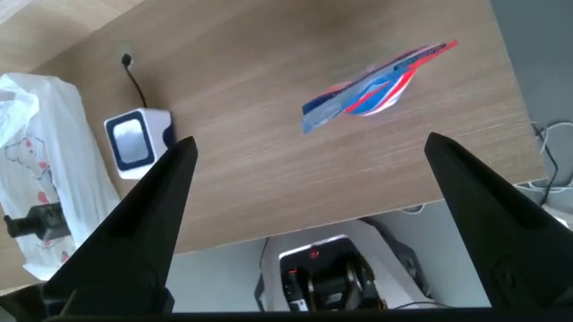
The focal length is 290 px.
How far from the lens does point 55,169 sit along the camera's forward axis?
484mm

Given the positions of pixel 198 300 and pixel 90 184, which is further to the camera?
pixel 198 300

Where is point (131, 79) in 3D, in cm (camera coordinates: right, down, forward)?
(-29.9, -15.6, 56.3)

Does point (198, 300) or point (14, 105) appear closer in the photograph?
point (14, 105)

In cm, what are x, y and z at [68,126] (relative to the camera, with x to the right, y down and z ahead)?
(-38.2, -5.8, 50.9)

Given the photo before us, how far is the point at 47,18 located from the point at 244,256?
1.087 m

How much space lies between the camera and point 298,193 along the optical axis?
17.78 inches

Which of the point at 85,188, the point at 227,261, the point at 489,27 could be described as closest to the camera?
the point at 489,27

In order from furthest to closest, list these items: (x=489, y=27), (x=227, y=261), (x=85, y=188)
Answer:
(x=227, y=261) → (x=85, y=188) → (x=489, y=27)

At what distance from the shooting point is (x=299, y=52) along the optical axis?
1.467ft

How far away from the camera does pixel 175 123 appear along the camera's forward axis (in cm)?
52.9

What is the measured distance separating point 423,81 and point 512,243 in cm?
36.5

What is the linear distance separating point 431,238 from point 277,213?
83.1 centimetres

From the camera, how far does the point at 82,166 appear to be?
1.698ft

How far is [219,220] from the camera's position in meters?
0.501

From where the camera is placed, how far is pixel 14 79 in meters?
0.480

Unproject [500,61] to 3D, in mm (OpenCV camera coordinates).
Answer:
(270, -124, 364)

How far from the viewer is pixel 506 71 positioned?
1.189ft

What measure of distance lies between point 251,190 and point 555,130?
1.023m

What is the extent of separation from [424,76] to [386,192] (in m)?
0.166

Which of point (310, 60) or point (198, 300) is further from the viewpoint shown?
point (198, 300)

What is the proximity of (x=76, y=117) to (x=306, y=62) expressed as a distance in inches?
16.90

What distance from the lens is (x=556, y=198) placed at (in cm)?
91.3
